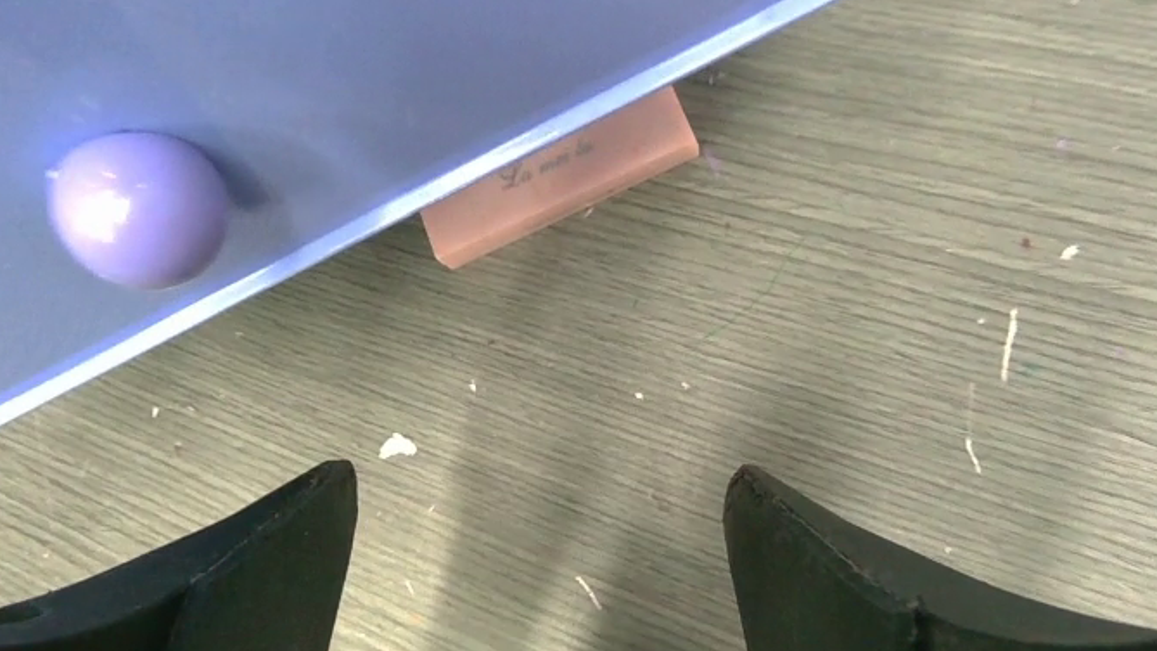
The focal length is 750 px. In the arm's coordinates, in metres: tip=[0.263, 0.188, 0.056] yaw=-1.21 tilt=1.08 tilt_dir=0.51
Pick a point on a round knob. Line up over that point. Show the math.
Round knob: at (139, 194)
Where the gripper would land: (582, 491)
Offset right in the picture ≈ -0.021 m
Offset up in the picture ≈ 0.027 m
Picture right, in the arm's axes = (cos(yaw), sin(yaw)) = (cos(-1.21), sin(-1.21)) = (0.353, -0.936)
Picture up, in the arm's axes = (-sin(yaw), cos(yaw)) = (0.936, 0.353)
Move = offset right × picture right + offset up × picture up = -0.021 × (0.353, -0.936) + 0.027 × (0.936, 0.353) = (0.018, 0.029) m
Target = tip + move = (0.263, 0.188) + (0.018, 0.029) = (0.281, 0.217) m
Distance to move = √(0.018² + 0.029²) = 0.034 m
Already lined up (within 0.02 m)? 0.034 ≥ 0.02, so no
